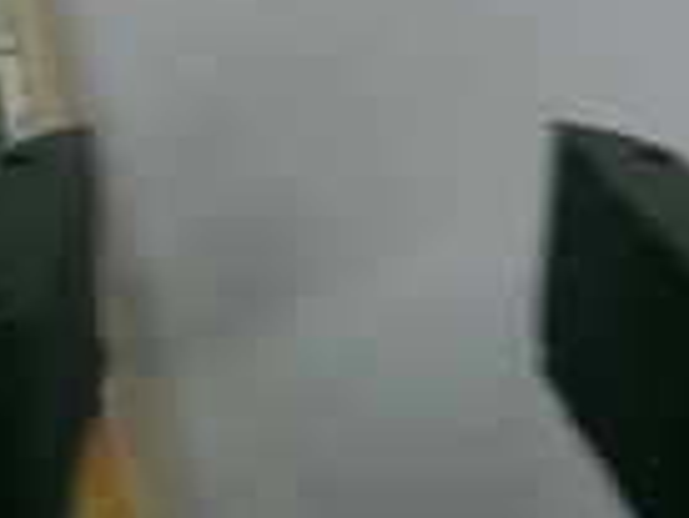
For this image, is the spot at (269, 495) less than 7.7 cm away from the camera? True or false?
false
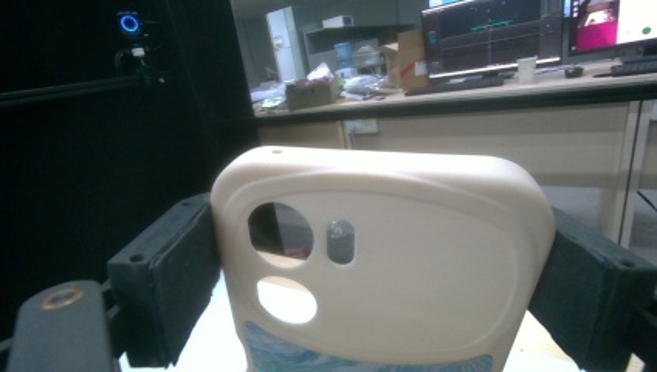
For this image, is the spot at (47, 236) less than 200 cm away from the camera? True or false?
true
